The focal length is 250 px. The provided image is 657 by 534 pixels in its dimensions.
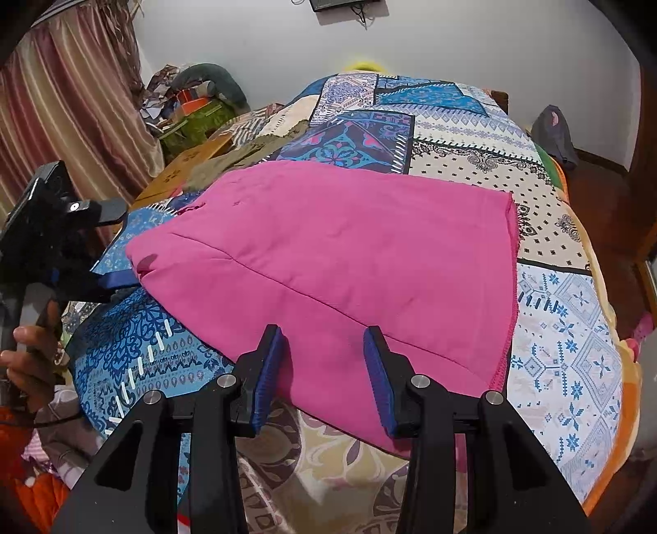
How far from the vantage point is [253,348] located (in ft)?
0.38

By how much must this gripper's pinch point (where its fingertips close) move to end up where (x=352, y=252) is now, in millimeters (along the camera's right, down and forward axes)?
(19, -49, 25)

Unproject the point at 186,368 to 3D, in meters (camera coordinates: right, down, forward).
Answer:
(-0.069, 0.049, 0.111)

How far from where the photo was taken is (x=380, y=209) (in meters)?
0.18

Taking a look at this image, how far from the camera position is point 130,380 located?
0.10 metres

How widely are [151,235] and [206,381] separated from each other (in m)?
0.16

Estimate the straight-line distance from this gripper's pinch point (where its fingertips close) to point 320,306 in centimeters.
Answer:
1.9

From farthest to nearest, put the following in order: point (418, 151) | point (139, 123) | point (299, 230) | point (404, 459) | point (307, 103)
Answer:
point (139, 123) → point (307, 103) → point (418, 151) → point (299, 230) → point (404, 459)

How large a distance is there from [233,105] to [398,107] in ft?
5.51

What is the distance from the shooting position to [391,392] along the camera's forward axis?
0.236ft

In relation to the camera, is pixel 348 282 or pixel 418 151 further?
pixel 418 151

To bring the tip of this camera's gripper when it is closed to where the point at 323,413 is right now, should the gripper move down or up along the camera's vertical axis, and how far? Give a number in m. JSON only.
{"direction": "down", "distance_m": 0.025}

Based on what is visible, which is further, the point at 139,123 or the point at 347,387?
the point at 139,123

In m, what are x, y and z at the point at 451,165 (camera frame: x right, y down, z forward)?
(0.181, -0.149, 0.294)

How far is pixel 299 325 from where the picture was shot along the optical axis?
4.92 inches

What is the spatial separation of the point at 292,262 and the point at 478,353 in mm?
116

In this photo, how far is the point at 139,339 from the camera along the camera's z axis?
0.421 feet

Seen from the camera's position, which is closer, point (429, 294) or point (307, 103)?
point (429, 294)

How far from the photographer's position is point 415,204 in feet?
0.65

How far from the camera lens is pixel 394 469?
0.08 meters

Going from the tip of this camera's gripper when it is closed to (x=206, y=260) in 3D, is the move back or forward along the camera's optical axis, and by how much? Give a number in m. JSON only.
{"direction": "forward", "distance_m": 0.024}

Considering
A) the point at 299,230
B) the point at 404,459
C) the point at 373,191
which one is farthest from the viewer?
the point at 373,191

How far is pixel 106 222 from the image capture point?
4.49 inches

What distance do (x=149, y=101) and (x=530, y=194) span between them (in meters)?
2.34

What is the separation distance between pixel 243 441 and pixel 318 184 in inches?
7.55

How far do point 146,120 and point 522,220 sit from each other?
2.23 meters

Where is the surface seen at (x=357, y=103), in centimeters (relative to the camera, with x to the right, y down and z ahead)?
(10.1, -45.5, 56.5)
